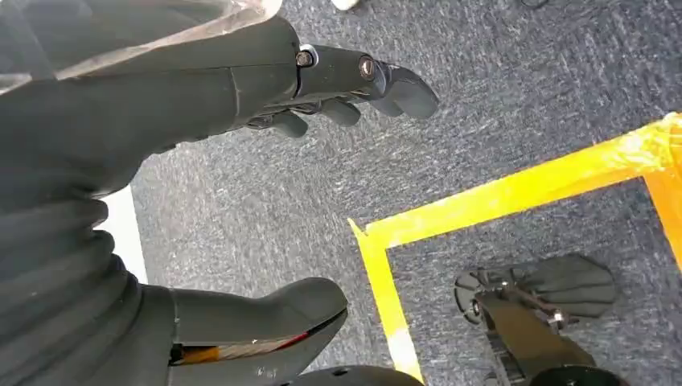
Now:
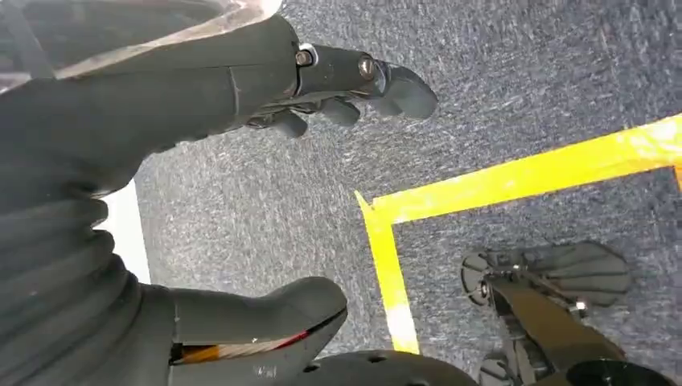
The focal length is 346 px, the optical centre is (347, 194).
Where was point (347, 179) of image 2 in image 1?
[340, 207]
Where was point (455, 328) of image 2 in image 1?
[455, 349]
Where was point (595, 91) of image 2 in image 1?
[563, 110]
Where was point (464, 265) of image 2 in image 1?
[457, 285]
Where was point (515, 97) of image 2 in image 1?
[490, 120]
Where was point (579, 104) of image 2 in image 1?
[549, 124]
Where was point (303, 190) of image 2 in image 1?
[299, 220]
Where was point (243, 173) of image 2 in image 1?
[240, 207]
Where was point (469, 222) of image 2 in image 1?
[458, 242]
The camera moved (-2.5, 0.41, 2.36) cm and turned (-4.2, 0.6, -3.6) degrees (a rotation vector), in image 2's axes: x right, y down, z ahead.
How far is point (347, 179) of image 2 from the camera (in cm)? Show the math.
Match in image 1: (340, 207)
Lens distortion: small
With the camera's turn undone = (340, 207) rotated by (4.2, -0.6, 3.6) degrees = (336, 181)
Disparity in x = 336 - 347 = -11 px
Pixels from centre = 336 - 347 = -11 px
Depth = (focal length · move right - pixels from centre · move ahead) / disparity = (346 · (-2.5) - (-11) · 2.36) / (-11) = (-865 - (-25.96)) / (-11) = -839.04 / (-11) = 76.3 cm
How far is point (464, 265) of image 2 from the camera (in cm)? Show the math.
Match in image 1: (457, 285)
Lens distortion: small
With the camera's turn undone = (457, 285) rotated by (4.2, -0.6, 3.6) degrees = (446, 265)
Disparity in x = 446 - 464 = -18 px
Pixels from centre = 446 - 347 = 99 px
Depth = (focal length · move right - pixels from centre · move ahead) / disparity = (346 · (-2.5) - 99 · 2.36) / (-18) = (-865 - 233.64) / (-18) = -1098.64 / (-18) = 61.0 cm
